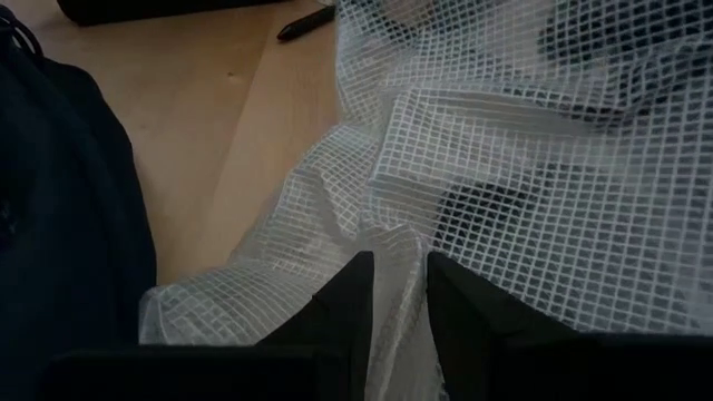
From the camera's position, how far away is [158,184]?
17.5cm

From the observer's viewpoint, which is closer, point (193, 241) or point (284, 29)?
point (193, 241)

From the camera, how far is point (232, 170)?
183mm

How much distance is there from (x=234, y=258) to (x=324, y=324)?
0.095m

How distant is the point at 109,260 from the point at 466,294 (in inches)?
5.02

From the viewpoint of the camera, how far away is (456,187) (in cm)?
14.8

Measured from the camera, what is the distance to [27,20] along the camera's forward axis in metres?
0.268

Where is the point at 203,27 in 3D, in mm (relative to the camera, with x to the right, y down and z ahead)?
(-123, -139, 282)

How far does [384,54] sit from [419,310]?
0.538ft

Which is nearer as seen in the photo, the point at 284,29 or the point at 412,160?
the point at 412,160

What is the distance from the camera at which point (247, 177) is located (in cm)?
18.0

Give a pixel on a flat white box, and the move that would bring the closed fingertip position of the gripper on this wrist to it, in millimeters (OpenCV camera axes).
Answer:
[489, 140], offset (48, -47, 50)

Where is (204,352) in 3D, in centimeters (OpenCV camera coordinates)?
(-1.5, 1.4, 3.4)

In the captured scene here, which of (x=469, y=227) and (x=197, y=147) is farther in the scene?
(x=197, y=147)

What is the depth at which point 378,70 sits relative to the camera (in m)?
0.217

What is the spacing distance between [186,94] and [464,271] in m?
0.208

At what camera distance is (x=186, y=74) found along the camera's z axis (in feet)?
0.776

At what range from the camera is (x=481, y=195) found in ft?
0.478
